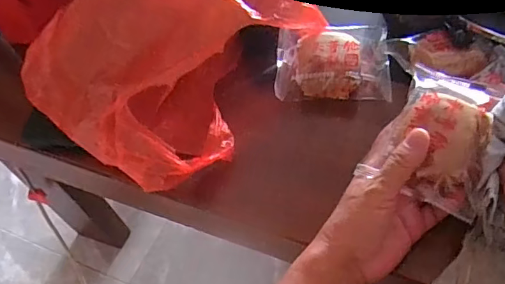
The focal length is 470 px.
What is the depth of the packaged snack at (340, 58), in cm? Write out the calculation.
Endpoints: (276, 63), (388, 63)
Physical span ≈ 11.5 cm
Span in pixels = 388 - 276 = 112 px
Distance = focal length * physical span / span in pixels = 470 * 11.5 / 112 = 48.3 cm
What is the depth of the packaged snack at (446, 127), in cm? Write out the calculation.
Endpoints: (469, 82), (420, 200)
Physical span ≈ 10.0 cm
Span in pixels = sqrt((469 - 420)^2 + (200 - 82)^2) = 128 px
Distance = focal length * physical span / span in pixels = 470 * 10.0 / 128 = 36.7 cm
